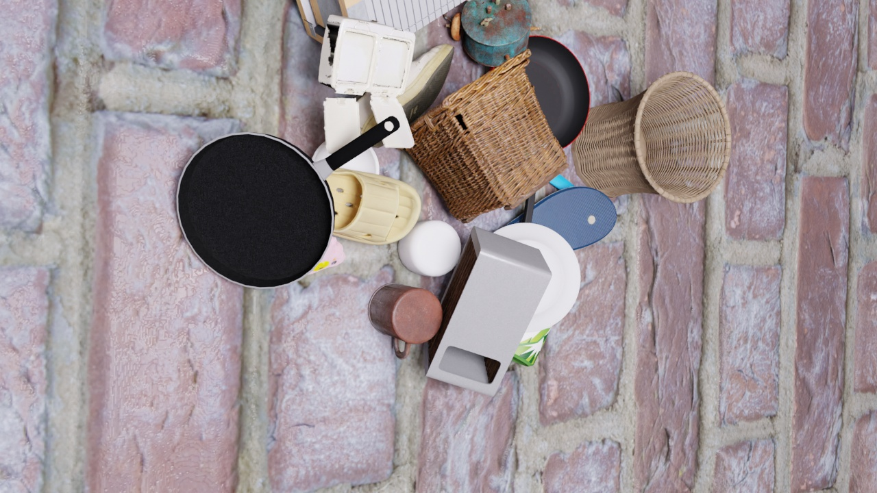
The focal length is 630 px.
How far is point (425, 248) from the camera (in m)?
1.020
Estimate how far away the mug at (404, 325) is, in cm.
101.4
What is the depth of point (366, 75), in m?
0.849
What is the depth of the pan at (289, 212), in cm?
87.2
